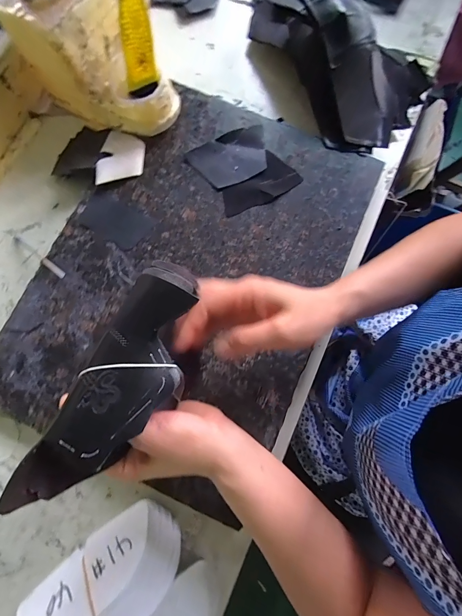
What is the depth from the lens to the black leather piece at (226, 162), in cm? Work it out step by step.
Edge pixels: (198, 172), (265, 150)
Actual size across the view ≈ 9.5 cm
Apparent size = √((265 − 198)² + (172 − 150)²) = 71 px
Focal length ≈ 310 px
Distance = focal length × actual size / apparent size = 310 × 9.5 / 71 = 41.5 cm
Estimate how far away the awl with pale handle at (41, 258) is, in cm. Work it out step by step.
Edge pixels: (13, 236), (64, 276)
Actual size across the view ≈ 8.4 cm
Apparent size = √((64 − 13)² + (276 − 236)²) = 65 px
Distance = focal length × actual size / apparent size = 310 × 8.4 / 65 = 40.1 cm
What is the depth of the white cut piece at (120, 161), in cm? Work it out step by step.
Edge pixels: (116, 131), (116, 181)
Actual size across the view ≈ 6.8 cm
Apparent size = 181 − 131 = 50 px
Distance = focal length × actual size / apparent size = 310 × 6.8 / 50 = 42.2 cm
